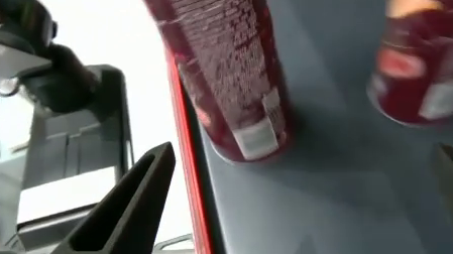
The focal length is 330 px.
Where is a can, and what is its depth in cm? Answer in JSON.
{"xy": [211, 15], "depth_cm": 13.0}
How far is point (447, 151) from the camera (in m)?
0.111
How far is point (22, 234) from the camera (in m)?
0.419
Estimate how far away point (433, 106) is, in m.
0.210
